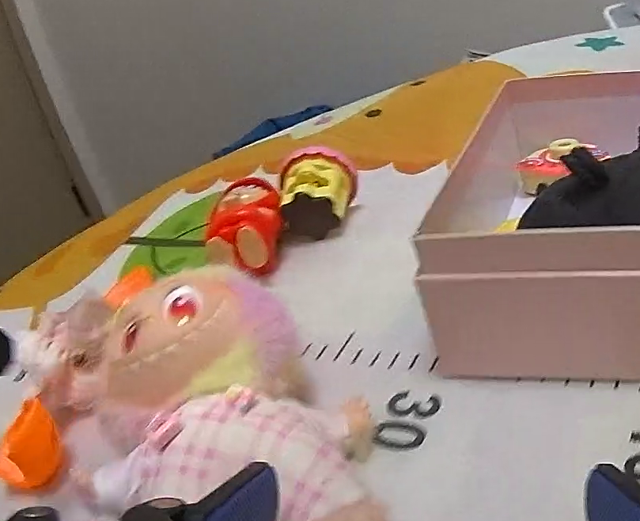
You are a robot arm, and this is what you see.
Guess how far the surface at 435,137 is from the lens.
It's 0.479 m away.
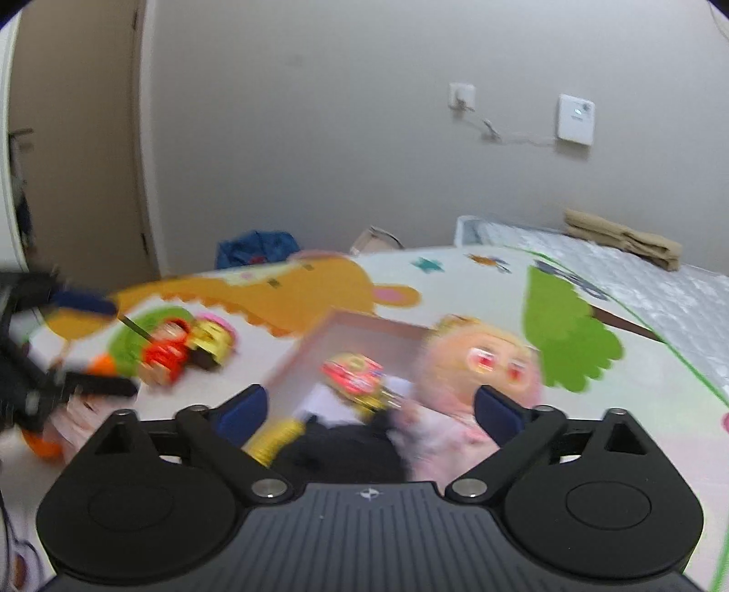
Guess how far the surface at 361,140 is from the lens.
It's 1.106 m away.
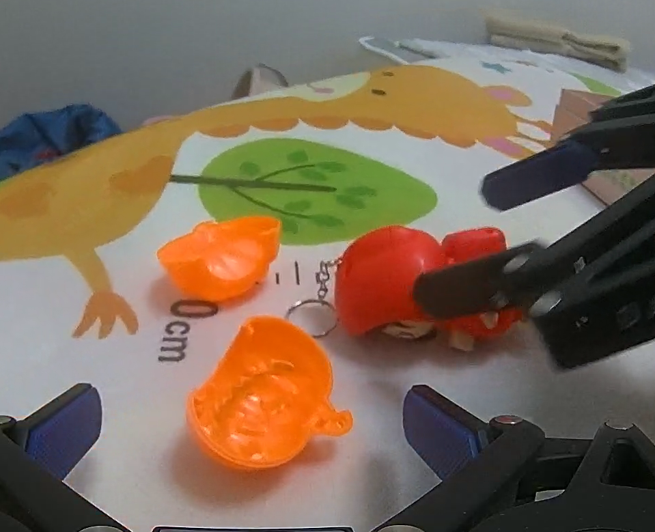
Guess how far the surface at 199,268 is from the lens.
It's 0.216 m away.
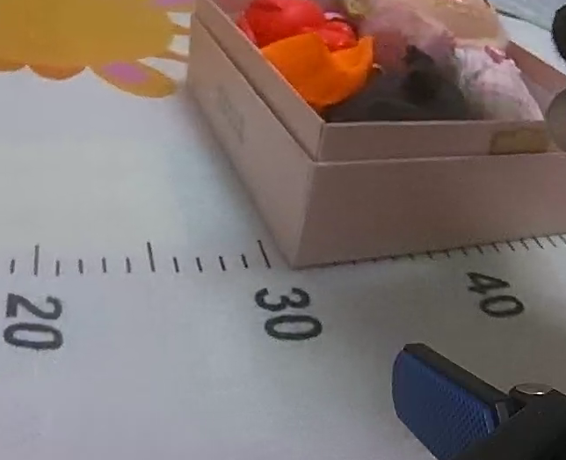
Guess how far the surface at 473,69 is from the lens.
It's 0.330 m away.
